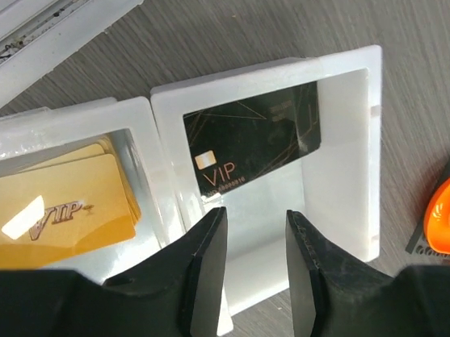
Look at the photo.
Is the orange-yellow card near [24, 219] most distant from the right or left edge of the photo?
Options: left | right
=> right
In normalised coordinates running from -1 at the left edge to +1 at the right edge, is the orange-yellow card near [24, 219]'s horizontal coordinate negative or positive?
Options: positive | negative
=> negative
